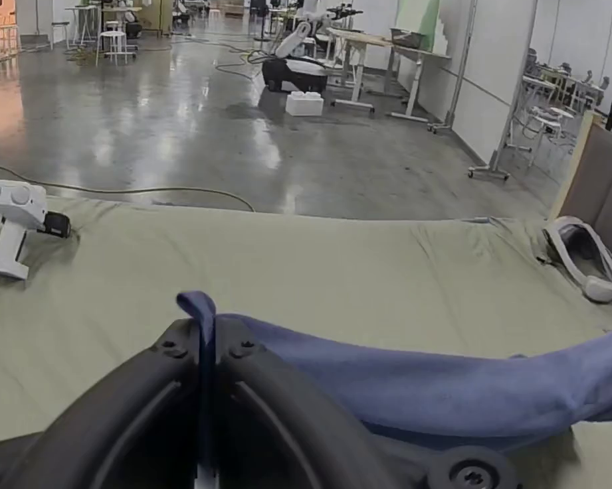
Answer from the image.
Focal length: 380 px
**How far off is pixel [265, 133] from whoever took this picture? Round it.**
In this image, the depth of pixel [265, 133] is roughly 2.78 metres.

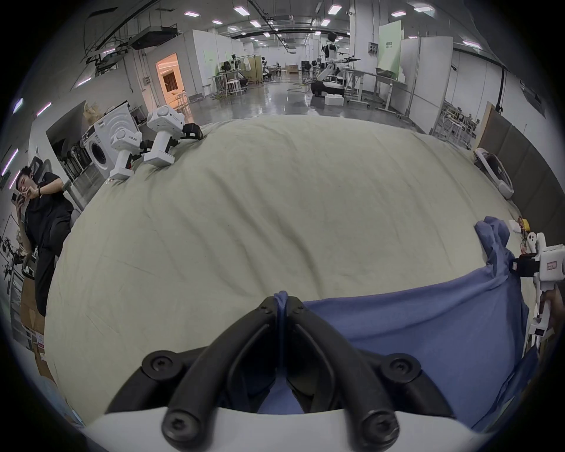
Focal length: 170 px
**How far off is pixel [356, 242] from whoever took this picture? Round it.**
In this image, the depth of pixel [356, 242] is roughly 0.21 metres.

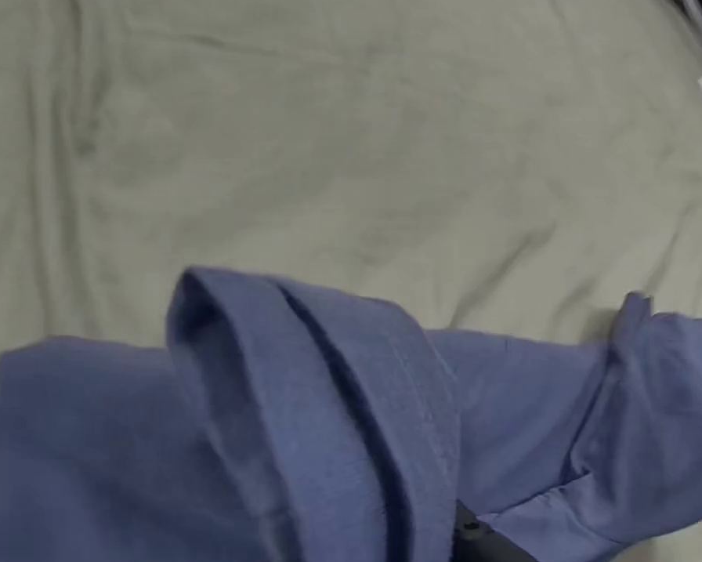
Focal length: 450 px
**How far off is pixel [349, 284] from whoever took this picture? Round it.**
In this image, the depth of pixel [349, 284] is roughly 0.20 metres.

